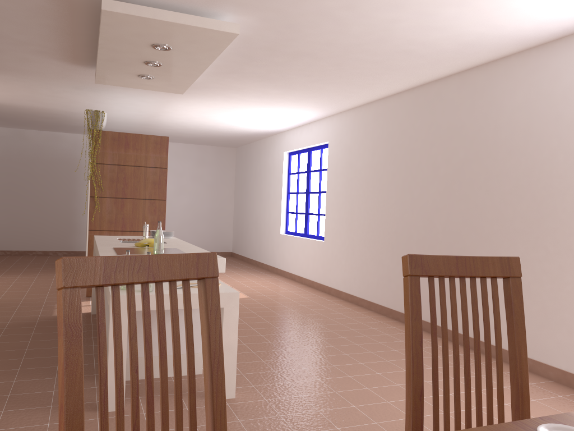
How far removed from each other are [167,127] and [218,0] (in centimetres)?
581

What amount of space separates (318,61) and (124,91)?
2.74 metres

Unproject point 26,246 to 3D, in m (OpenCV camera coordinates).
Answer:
(-5.19, 0.61, 9.89)

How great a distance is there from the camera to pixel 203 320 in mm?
1082

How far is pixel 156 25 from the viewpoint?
3357 mm

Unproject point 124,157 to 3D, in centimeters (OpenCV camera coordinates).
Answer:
(-198, -70, 606)

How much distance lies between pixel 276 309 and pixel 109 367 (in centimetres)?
309

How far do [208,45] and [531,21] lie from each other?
2.27 meters

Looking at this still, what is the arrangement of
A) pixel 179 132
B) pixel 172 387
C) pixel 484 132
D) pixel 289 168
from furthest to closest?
pixel 179 132, pixel 289 168, pixel 484 132, pixel 172 387

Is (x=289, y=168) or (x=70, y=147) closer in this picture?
(x=289, y=168)

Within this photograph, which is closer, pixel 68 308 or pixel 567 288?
pixel 68 308

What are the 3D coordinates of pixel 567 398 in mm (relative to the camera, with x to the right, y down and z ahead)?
(1842, 1198, 3263)

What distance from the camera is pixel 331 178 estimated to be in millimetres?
6996

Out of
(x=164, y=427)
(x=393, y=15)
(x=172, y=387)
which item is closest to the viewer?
(x=164, y=427)

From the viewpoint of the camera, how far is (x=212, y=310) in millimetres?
1079

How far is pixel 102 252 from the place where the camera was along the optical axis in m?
3.52

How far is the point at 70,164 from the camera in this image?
33.3 feet

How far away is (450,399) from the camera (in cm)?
314

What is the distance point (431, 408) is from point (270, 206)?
6489 mm

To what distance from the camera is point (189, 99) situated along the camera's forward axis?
636 centimetres

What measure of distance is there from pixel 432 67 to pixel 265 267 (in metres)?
5.62

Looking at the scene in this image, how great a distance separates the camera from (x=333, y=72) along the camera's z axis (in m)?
4.82
